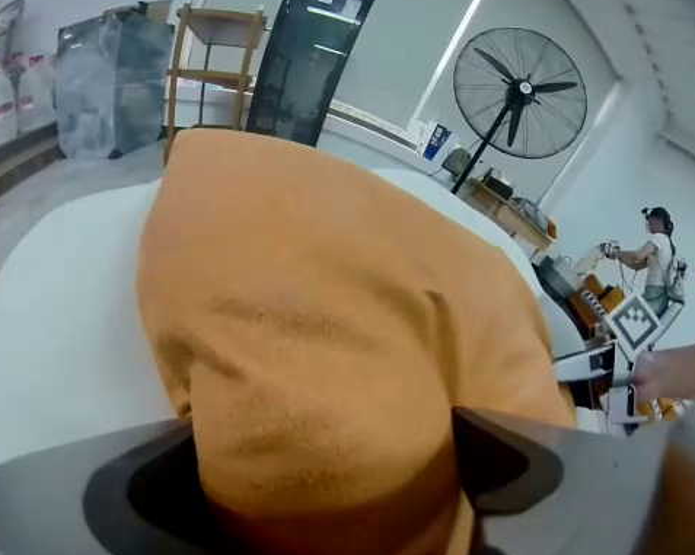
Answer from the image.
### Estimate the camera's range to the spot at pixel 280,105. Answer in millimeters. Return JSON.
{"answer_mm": 929}

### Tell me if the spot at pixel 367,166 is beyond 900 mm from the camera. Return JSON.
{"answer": true}

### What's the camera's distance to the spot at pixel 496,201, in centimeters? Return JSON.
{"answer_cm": 135.1}

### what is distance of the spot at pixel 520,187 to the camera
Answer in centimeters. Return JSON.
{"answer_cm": 188.5}

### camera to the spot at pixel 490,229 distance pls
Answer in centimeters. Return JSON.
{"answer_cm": 43.3}

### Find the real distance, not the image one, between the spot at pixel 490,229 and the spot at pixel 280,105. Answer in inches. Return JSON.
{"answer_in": 42.9}

